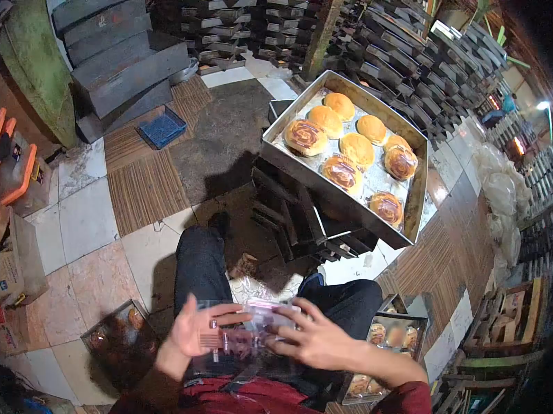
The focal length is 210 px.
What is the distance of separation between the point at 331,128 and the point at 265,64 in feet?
4.391

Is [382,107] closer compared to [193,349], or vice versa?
[193,349]

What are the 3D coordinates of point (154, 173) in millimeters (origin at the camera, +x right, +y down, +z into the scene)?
(-623, -175, 955)

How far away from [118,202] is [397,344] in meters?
1.477

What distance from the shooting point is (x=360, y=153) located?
50.1cm

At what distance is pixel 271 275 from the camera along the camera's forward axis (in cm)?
91.0

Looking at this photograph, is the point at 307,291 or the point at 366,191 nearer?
the point at 366,191

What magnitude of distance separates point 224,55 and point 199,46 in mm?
211

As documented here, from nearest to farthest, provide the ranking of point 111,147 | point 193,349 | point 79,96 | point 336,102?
point 193,349 → point 336,102 → point 79,96 → point 111,147

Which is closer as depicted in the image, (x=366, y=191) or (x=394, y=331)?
(x=366, y=191)

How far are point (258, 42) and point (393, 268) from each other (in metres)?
1.847

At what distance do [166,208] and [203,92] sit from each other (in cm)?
85.8

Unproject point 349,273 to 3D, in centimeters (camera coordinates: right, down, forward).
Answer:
(37.7, 33.7, 99.8)

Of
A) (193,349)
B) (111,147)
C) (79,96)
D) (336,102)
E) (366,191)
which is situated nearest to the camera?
(193,349)

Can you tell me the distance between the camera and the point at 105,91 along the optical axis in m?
0.666

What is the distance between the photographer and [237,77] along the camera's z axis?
8.214ft

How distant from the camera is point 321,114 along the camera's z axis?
1.708 feet

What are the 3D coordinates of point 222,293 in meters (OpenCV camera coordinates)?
(-0.119, 0.197, 0.444)

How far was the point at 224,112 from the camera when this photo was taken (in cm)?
119.0

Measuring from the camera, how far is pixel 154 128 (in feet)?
3.380

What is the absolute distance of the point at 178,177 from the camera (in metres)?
0.979

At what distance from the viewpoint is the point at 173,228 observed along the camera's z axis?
2.858 ft

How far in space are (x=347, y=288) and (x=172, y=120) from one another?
122.6 cm
